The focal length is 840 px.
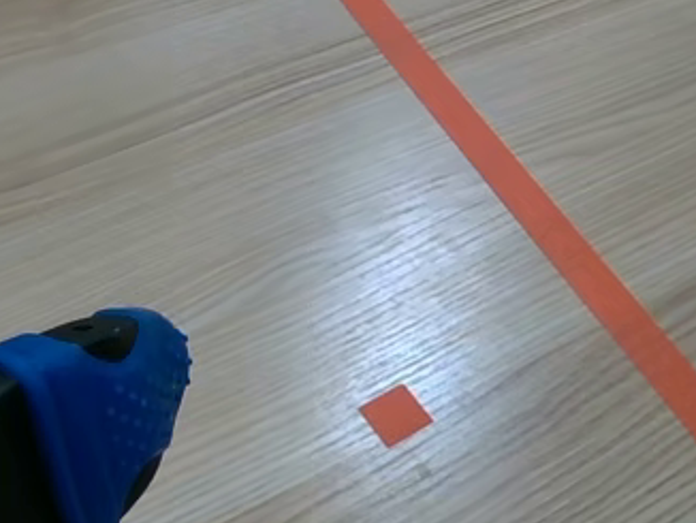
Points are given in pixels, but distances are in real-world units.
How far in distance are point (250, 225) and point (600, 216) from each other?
0.143m

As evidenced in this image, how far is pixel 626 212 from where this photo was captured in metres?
0.342

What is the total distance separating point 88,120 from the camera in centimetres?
38.1

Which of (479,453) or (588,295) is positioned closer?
(479,453)

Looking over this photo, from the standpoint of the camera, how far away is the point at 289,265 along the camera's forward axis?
33.4cm

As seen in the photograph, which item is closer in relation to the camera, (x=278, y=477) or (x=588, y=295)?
(x=278, y=477)

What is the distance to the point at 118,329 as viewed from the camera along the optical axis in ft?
0.327

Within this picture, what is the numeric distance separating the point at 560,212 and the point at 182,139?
0.536 ft

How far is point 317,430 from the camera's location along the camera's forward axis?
294mm

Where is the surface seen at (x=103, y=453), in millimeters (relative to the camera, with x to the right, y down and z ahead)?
(-26, 21, 94)

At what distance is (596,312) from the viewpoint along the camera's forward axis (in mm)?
315

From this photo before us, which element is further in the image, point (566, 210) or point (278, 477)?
point (566, 210)

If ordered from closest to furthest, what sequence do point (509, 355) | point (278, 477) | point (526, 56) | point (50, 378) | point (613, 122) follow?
point (50, 378), point (278, 477), point (509, 355), point (613, 122), point (526, 56)

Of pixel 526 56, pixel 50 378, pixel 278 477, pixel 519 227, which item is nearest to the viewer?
pixel 50 378

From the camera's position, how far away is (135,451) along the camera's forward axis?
0.325 feet

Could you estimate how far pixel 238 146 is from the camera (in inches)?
14.55

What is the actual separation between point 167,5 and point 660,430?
301 millimetres

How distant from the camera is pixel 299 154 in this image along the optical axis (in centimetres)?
36.6

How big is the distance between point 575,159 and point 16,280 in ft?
0.757

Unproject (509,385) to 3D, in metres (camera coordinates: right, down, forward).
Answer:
(0.059, 0.045, 0.300)

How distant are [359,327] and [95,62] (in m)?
0.184

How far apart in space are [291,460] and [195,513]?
35 mm

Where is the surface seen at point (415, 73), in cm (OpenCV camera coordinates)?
(3.2, -8.6, 39.1)
